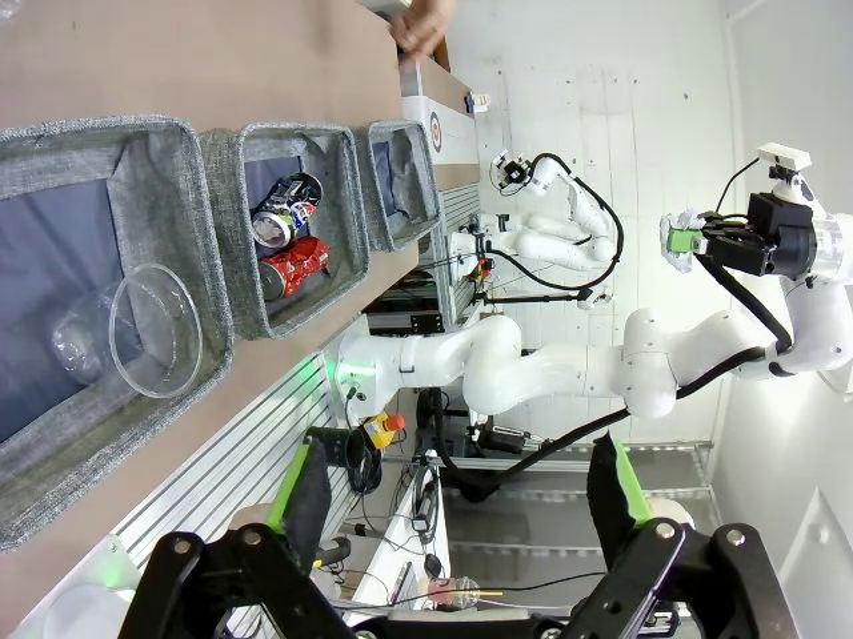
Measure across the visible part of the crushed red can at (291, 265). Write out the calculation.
Physical span ~ 4.6 cm
Endpoints: (283, 252), (302, 284)
Apparent span = sqrt((302 - 283)**2 + (284 - 252)**2) = 37 px
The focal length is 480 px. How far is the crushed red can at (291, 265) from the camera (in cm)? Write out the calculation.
Distance from the camera = focal length * physical span / apparent span = 480 * 4.6 / 37 = 59.7 cm
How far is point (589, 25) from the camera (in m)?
3.148
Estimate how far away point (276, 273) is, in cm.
52.2
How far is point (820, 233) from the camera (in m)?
0.400
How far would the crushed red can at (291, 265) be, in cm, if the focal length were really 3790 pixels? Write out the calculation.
Distance from the camera = focal length * physical span / apparent span = 3790 * 4.6 / 37 = 471.2 cm
